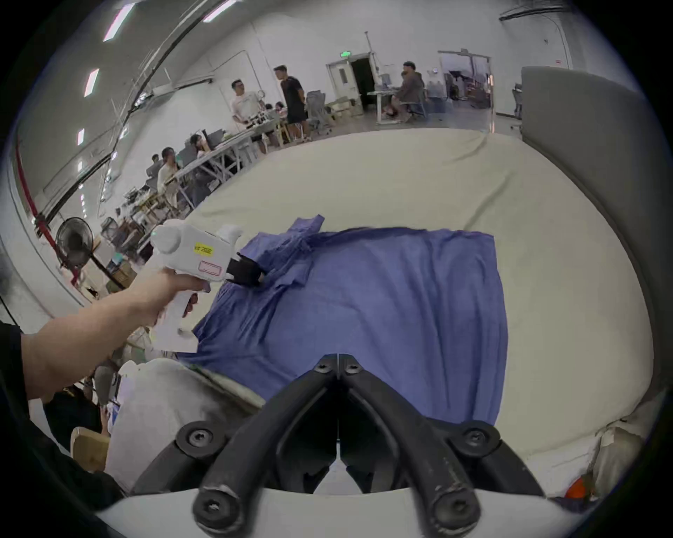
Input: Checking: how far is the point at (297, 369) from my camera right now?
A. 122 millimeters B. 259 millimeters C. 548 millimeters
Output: B
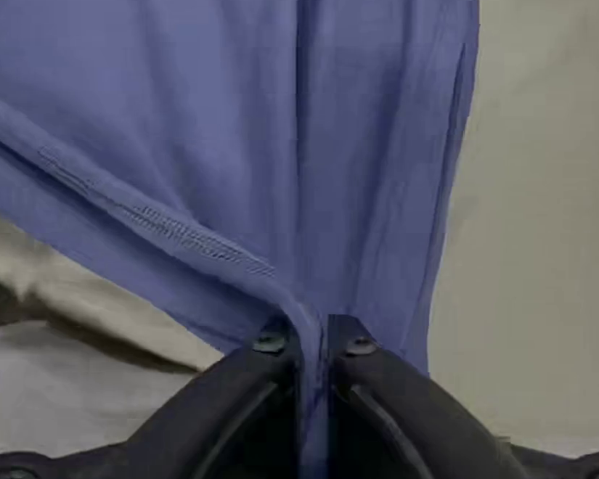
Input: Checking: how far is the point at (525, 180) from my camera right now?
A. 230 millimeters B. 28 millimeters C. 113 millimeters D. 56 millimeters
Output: A
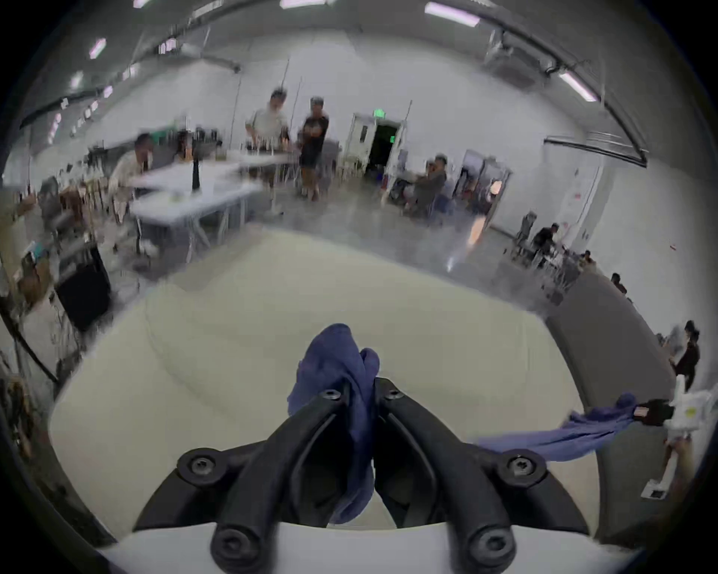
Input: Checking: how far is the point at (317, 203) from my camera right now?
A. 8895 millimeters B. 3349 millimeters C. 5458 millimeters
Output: B
